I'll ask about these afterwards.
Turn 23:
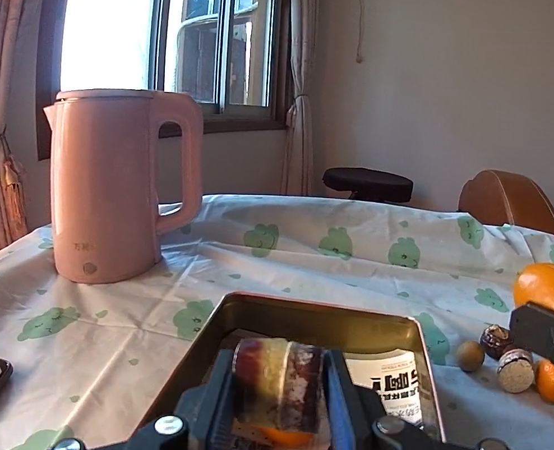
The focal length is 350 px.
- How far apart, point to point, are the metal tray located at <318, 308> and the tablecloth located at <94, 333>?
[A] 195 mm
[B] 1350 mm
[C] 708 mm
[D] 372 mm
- A
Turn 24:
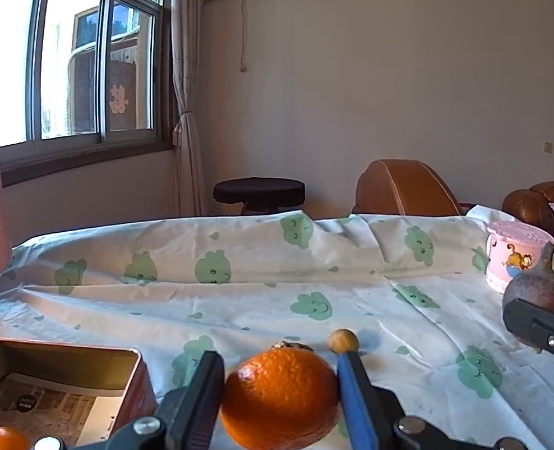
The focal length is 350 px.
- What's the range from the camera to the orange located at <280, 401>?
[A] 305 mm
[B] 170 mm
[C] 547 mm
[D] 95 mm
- D
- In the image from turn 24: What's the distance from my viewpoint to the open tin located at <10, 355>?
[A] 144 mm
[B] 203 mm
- B
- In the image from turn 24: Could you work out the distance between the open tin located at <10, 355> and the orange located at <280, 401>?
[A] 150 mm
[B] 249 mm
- B
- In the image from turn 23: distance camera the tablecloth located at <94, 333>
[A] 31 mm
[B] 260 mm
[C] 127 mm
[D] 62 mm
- B
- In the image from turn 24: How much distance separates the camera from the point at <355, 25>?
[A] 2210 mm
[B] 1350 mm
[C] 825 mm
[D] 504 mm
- A
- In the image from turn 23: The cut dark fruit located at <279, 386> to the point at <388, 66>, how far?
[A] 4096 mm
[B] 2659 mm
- B
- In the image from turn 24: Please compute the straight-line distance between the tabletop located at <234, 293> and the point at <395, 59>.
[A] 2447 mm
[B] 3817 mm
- A
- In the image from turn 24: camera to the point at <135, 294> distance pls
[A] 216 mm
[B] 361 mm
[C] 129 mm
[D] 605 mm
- B
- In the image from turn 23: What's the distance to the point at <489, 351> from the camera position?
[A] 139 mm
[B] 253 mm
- B
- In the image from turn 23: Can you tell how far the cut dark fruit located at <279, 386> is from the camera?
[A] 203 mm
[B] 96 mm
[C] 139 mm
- B
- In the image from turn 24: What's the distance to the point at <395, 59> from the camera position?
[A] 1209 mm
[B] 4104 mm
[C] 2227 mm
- C
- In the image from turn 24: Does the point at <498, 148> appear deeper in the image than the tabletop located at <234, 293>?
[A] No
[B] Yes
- B
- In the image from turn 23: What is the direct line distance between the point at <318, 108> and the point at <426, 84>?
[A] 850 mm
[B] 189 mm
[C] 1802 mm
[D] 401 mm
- A
